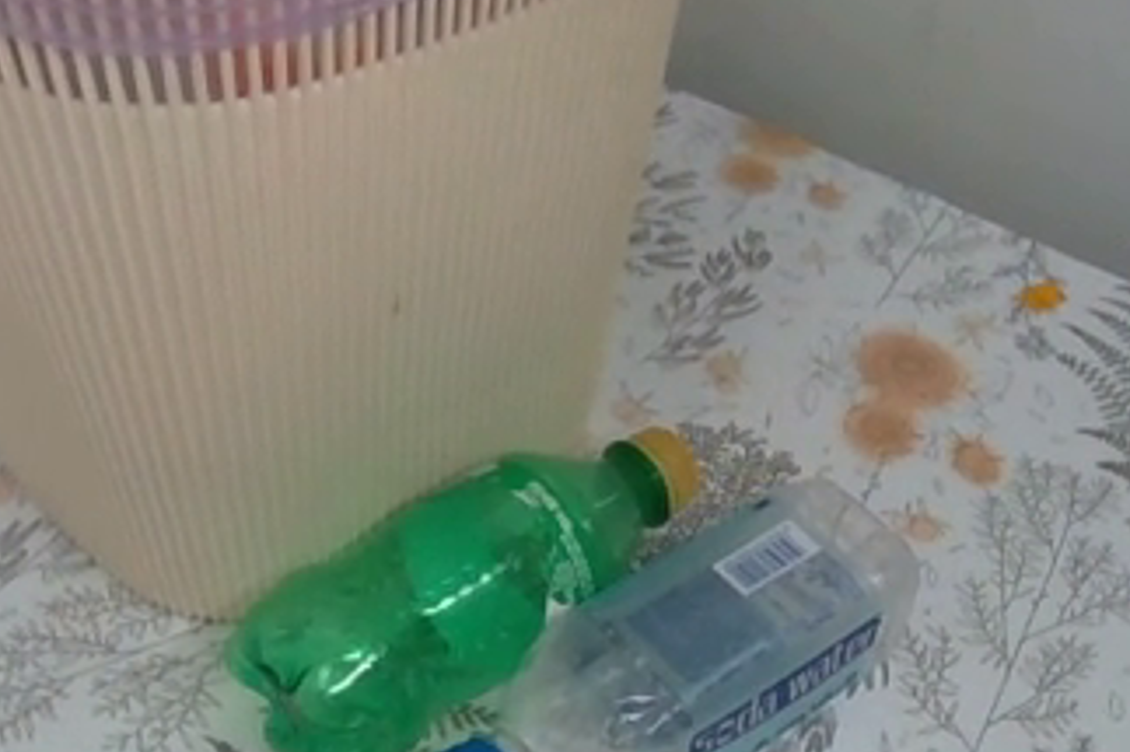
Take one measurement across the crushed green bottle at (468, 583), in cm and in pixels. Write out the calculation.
Actual size: about 5.9 cm
Edges: (410, 505), (528, 662)
Size in pixels = sqrt((528 - 410)^2 + (662 - 505)^2) = 196 px
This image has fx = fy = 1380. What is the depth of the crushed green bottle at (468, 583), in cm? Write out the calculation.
Distance = focal length * actual size / size in pixels = 1380 * 5.9 / 196 = 41.5 cm
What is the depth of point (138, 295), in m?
0.33
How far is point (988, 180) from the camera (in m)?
0.79
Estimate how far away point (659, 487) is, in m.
0.45
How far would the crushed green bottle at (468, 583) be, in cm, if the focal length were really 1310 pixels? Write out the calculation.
Distance = focal length * actual size / size in pixels = 1310 * 5.9 / 196 = 39.4 cm
